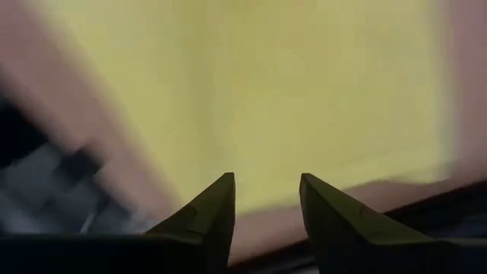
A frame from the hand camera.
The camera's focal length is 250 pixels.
If the end effector travels 8 inches straight along where it's pointed, does it stop short of the yellow cloth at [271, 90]? Write 1 for yes and 0 for no.
0
In camera terms, does the TCP go up or down to point at the yellow cloth?
up
